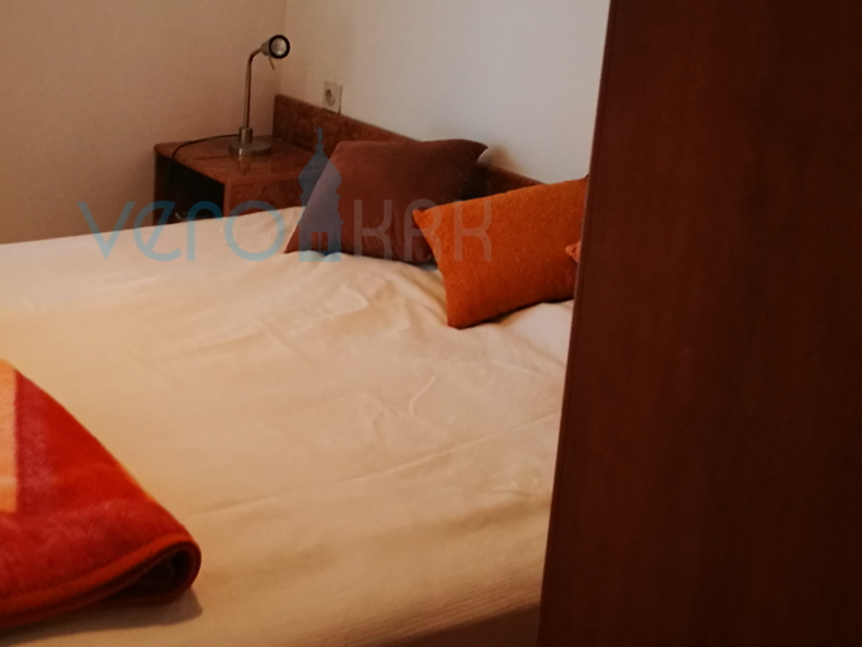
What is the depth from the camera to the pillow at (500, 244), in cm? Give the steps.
Edges: (416, 225), (587, 179)
True span across the view ≈ 38.2 cm
Span in the image = √((587 − 416)² + (225 − 179)²) = 177 px
Focal length ≈ 1460 px
Depth = focal length × true span / span in the image = 1460 × 38.2 / 177 = 315.1 cm
